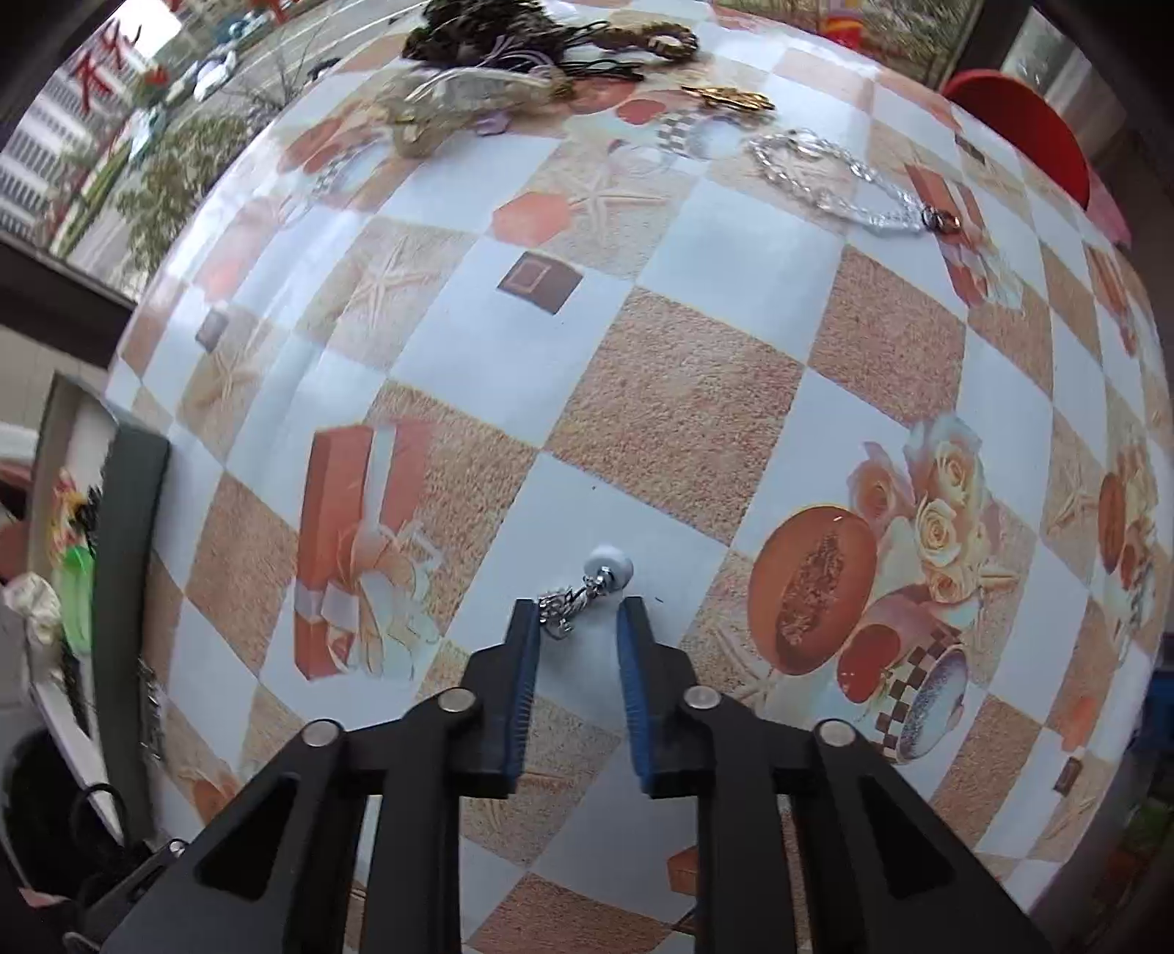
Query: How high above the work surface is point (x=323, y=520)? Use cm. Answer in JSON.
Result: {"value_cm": 0.0}
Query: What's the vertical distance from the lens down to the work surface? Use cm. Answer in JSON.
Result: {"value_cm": 13.2}
